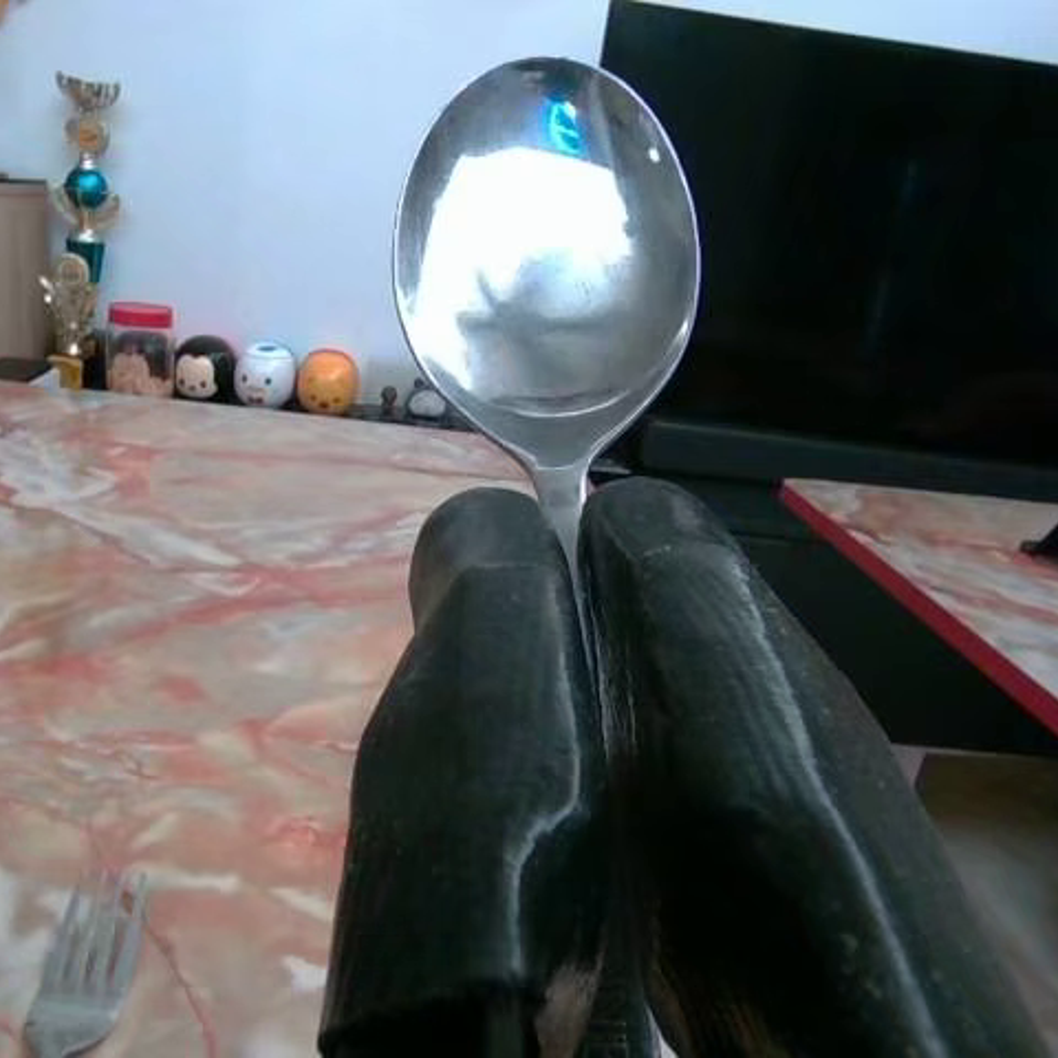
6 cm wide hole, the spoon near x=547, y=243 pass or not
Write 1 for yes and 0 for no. 1
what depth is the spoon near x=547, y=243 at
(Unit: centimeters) 11.4 cm
